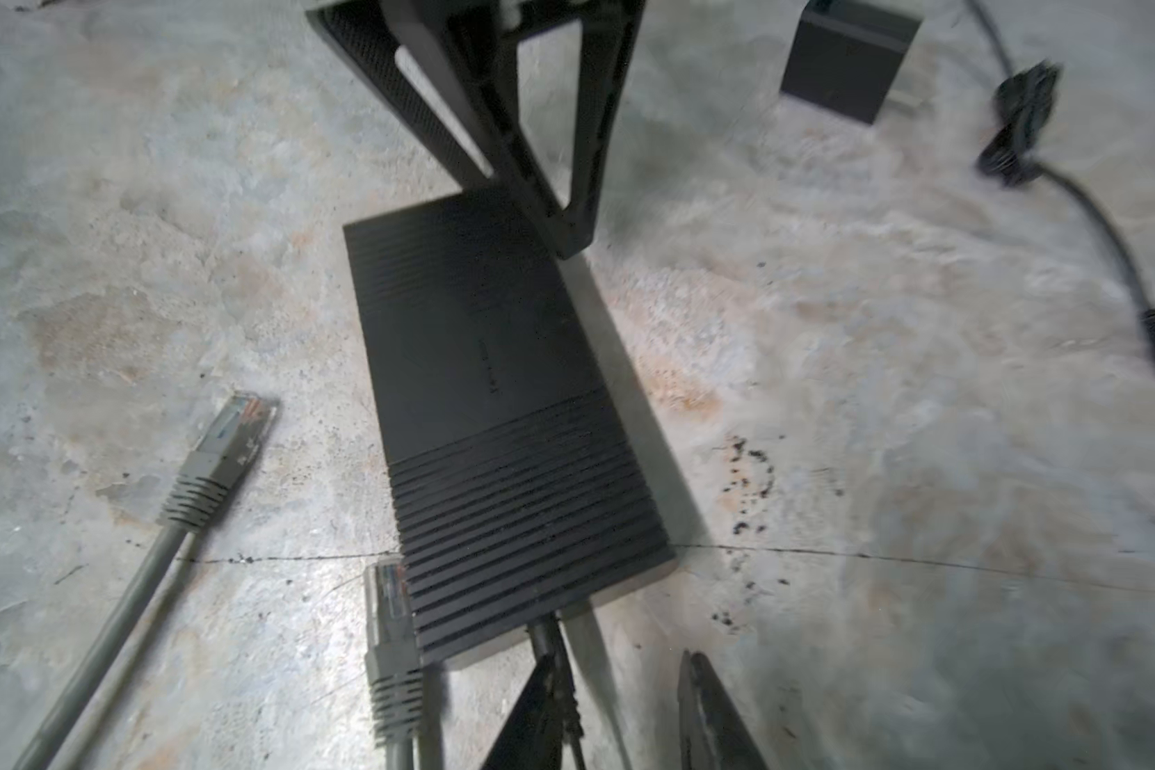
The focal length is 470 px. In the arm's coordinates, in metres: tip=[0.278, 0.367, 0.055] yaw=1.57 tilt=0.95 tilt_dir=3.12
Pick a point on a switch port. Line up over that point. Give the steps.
Switch port: pixel (546, 620)
Where the gripper would land: (611, 677)
Gap right in the image ≈ -0.016 m
Gap up in the image ≈ 0.012 m
Image right, in the arm's axes = (cos(yaw), sin(yaw)) = (cos(1.57), sin(1.57)) = (0.001, 1.000)
Image up, in the arm's axes = (-sin(yaw), cos(yaw)) = (-1.000, 0.001)
Move = gap right · image right + gap up · image up = -0.016 · (0.001, 1.000) + 0.012 · (-1.000, 0.001) = (-0.012, -0.016) m
New position = tip + move = (0.278, 0.367) + (-0.012, -0.016) = (0.266, 0.351) m
Length of the move = √((-0.012)² + (-0.016)²) = 0.02000 m
Lined up already (within 0.02 m)? 0.02000 ≥ 0.02, so no
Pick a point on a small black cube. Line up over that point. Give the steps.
Small black cube: pixel (846, 58)
Where the gripper would land: (611, 677)
Gap right in the image ≈ 0.106 m
Gap up in the image ≈ 0.230 m
Image right, in the arm's axes = (cos(yaw), sin(yaw)) = (cos(1.57), sin(1.57)) = (0.001, 1.000)
Image up, in the arm's axes = (-sin(yaw), cos(yaw)) = (-1.000, 0.001)
Move = gap right · image right + gap up · image up = 0.106 · (0.001, 1.000) + 0.230 · (-1.000, 0.001) = (-0.230, 0.106) m
New position = tip + move = (0.278, 0.367) + (-0.230, 0.106) = (0.048, 0.473) m
Length of the move = √((-0.230)² + 0.106²) = 0.253 m
Lined up already (within 0.02 m)? 0.253 ≥ 0.02, so no
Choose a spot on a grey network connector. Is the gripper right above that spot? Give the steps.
Grey network connector: pixel (389, 600)
Where the gripper would land: (611, 677)
Gap right in the image ≈ -0.061 m
Gap up in the image ≈ 0.018 m
Image right, in the arm's axes = (cos(yaw), sin(yaw)) = (cos(1.57), sin(1.57)) = (0.001, 1.000)
Image up, in the arm's axes = (-sin(yaw), cos(yaw)) = (-1.000, 0.001)
Move = gap right · image right + gap up · image up = -0.061 · (0.001, 1.000) + 0.018 · (-1.000, 0.001) = (-0.018, -0.061) m
New position = tip + move = (0.278, 0.367) + (-0.018, -0.061) = (0.260, 0.306) m
Length of the move = √((-0.018)² + (-0.061)²) = 0.064 m
Lined up (within 0.02 m)? 0.064 ≥ 0.02, so no
